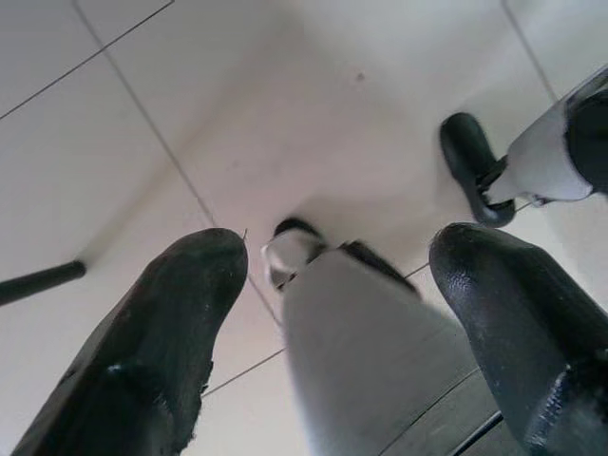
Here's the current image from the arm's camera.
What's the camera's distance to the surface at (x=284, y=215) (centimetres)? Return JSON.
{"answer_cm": 63.8}

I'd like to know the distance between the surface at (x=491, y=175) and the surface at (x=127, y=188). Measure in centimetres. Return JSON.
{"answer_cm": 57.5}

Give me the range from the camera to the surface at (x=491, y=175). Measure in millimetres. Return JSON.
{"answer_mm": 569}

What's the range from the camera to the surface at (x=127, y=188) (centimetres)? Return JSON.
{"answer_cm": 63.7}

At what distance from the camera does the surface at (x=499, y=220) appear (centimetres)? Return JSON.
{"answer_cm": 61.8}

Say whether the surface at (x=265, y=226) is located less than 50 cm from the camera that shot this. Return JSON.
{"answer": false}

